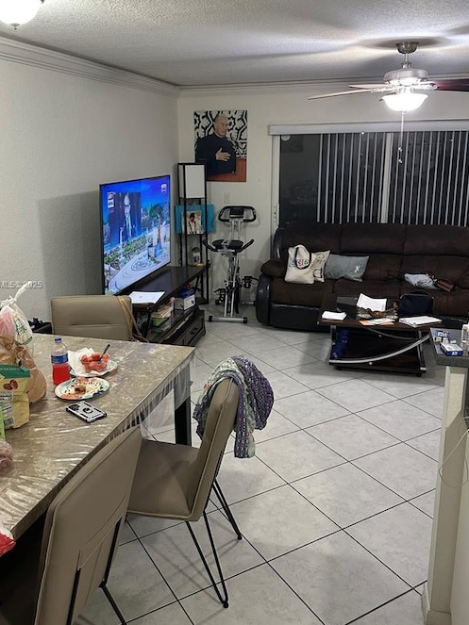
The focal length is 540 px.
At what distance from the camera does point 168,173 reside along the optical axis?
19.0 feet

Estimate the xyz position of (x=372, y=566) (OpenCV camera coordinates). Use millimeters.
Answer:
(601, 1107, 2459)

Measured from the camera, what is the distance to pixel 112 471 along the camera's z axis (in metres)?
1.57

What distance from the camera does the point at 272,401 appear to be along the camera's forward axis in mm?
2377

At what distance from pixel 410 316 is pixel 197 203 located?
2793 millimetres

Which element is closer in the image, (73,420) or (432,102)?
(73,420)

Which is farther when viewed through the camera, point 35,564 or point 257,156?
point 257,156

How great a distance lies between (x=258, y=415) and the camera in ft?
7.63

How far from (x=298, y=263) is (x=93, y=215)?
2.15 metres

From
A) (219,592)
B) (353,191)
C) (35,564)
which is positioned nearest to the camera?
(35,564)

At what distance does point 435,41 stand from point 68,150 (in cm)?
257

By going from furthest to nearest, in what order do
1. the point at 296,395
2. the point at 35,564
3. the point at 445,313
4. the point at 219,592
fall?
1. the point at 445,313
2. the point at 296,395
3. the point at 219,592
4. the point at 35,564

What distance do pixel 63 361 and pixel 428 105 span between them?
4.68m

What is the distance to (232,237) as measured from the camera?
20.4 feet

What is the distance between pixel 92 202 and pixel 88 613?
288 centimetres

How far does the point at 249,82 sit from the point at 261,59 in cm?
151

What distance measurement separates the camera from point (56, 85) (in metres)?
3.64

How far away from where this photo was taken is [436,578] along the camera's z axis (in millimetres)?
2102

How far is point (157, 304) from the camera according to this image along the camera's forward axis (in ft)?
13.3

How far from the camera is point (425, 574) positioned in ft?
7.91

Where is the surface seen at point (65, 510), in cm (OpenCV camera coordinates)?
(-43, 50, 139)

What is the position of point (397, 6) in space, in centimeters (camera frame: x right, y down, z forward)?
(77, -145, 252)

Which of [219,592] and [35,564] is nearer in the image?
[35,564]
